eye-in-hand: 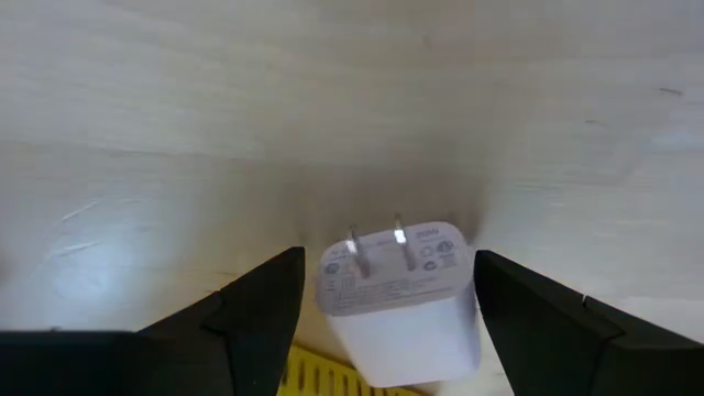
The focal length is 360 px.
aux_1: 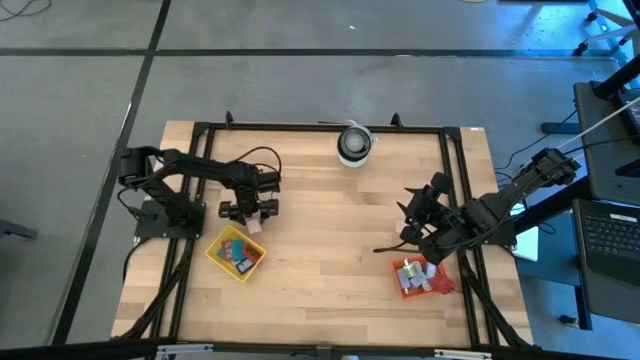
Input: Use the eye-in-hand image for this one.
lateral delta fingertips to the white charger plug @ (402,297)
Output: My estimate is 0.2 centimetres to the right.
